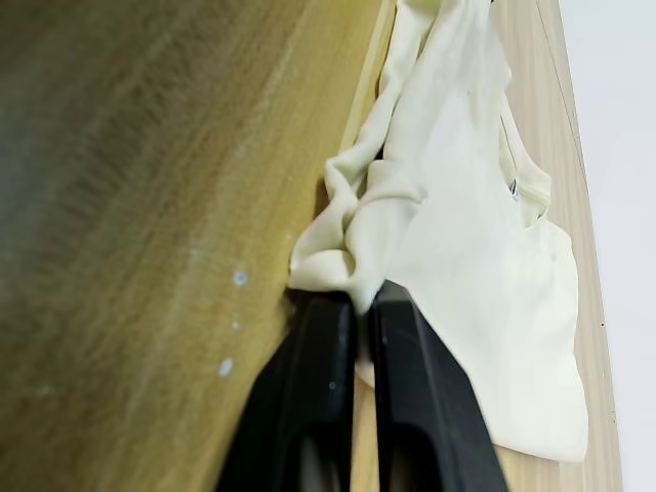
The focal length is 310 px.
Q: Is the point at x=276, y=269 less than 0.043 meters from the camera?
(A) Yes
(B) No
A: (B)
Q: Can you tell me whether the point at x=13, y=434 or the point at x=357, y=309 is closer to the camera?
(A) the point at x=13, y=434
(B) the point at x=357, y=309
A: (A)
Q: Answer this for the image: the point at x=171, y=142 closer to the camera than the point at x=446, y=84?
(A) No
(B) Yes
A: (B)
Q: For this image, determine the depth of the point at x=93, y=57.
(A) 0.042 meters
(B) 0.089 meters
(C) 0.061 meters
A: (C)
